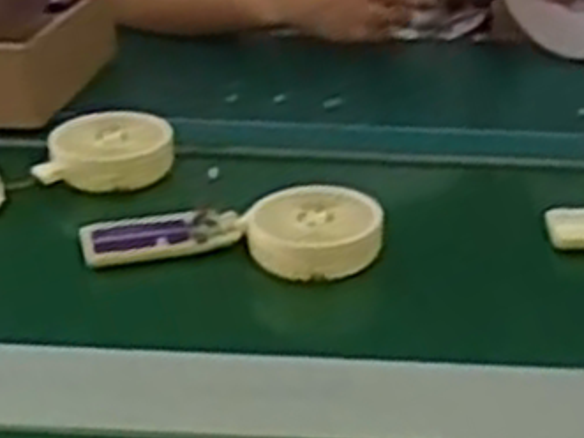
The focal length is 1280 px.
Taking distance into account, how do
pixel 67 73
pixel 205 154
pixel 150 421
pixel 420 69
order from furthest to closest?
pixel 420 69, pixel 67 73, pixel 205 154, pixel 150 421

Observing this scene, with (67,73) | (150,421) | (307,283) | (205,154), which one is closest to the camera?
(150,421)

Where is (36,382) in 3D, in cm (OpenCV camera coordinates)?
(-15.4, 10.0, 79.9)

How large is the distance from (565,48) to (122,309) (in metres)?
0.526

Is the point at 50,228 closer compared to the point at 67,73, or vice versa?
the point at 50,228

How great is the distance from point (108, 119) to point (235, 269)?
0.626ft

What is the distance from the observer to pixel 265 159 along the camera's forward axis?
0.984 metres

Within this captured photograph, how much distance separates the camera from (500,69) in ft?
4.052

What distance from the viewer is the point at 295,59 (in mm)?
1291

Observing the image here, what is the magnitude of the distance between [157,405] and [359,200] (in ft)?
0.640

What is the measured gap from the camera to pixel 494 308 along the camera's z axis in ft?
2.919

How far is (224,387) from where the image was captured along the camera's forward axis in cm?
80.2

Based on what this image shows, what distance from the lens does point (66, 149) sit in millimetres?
997

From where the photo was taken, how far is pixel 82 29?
3.802 ft

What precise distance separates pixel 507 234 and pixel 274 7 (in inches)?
16.02

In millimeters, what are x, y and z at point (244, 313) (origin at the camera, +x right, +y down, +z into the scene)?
(-32, 66, 893)

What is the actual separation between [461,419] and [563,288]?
0.483 feet

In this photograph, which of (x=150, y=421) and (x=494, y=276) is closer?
(x=150, y=421)

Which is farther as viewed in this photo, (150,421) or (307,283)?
(307,283)

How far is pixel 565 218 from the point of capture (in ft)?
2.969

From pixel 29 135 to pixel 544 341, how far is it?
1.448 feet

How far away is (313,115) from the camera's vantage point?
106.7cm

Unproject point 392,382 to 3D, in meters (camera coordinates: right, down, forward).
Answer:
(0.063, 0.102, 0.796)
